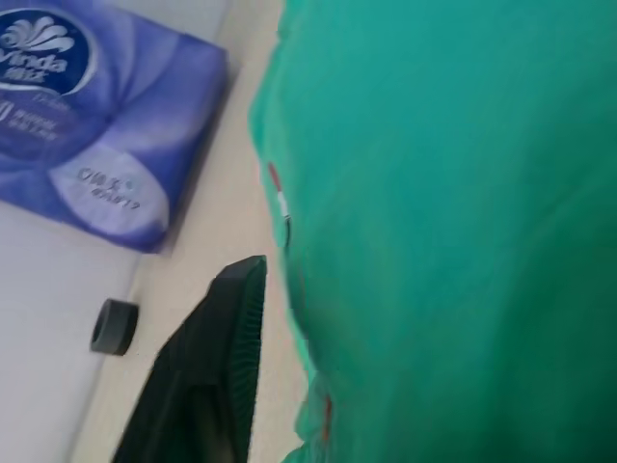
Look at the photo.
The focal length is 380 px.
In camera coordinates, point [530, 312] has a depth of 9.6 centimetres.
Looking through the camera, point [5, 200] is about 39.4 centimetres away.
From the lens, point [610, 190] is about 9.3 centimetres away.
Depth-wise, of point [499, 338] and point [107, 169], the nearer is point [499, 338].
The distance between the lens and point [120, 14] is 42.6 centimetres.
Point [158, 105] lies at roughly 42.2 centimetres from the camera.
